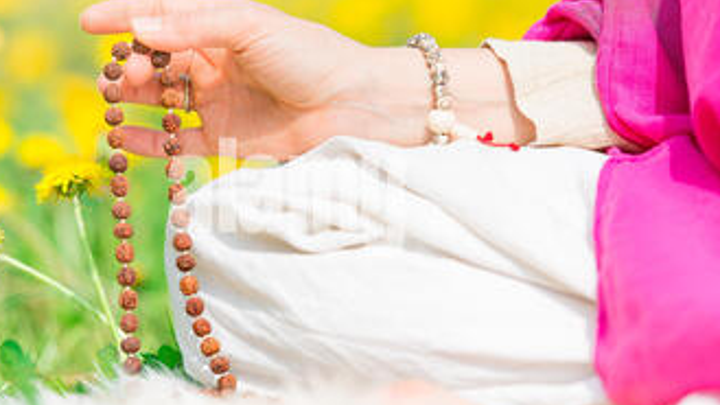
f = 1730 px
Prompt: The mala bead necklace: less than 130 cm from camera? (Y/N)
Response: Y.

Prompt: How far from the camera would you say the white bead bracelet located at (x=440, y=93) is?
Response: 102.4 cm.

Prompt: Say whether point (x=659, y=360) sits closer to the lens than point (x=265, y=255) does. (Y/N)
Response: Y.

